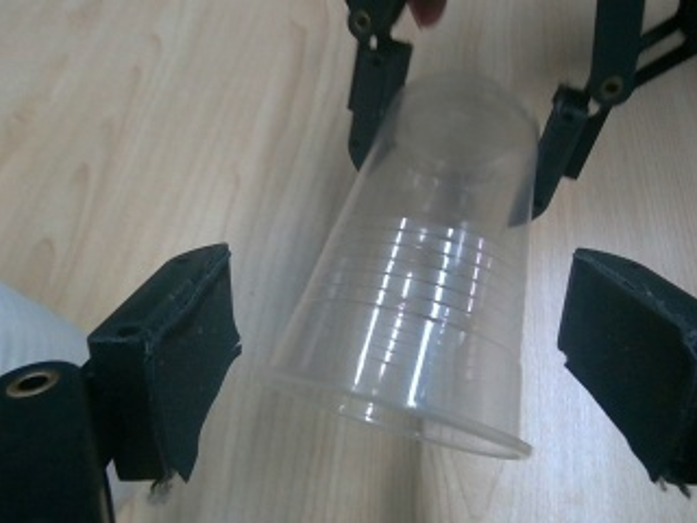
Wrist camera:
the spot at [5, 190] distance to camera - 26.8 centimeters
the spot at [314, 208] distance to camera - 23.9 centimeters
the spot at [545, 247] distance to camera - 21.6 centimeters
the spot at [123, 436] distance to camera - 6.9 centimeters
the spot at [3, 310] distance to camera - 12.4 centimeters
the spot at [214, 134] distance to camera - 27.2 centimeters
